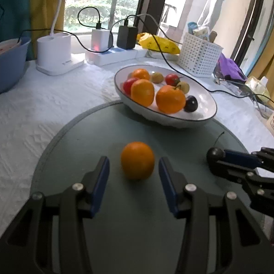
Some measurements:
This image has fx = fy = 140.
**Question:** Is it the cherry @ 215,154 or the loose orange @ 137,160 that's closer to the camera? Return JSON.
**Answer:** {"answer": "loose orange"}

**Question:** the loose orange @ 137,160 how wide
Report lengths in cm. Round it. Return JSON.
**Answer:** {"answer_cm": 3}

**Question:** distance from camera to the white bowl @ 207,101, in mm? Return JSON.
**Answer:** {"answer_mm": 228}

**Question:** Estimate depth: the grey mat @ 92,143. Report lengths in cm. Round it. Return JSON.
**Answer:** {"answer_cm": 15}

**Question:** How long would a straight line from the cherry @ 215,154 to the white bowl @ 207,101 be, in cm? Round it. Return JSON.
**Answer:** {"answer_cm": 12}

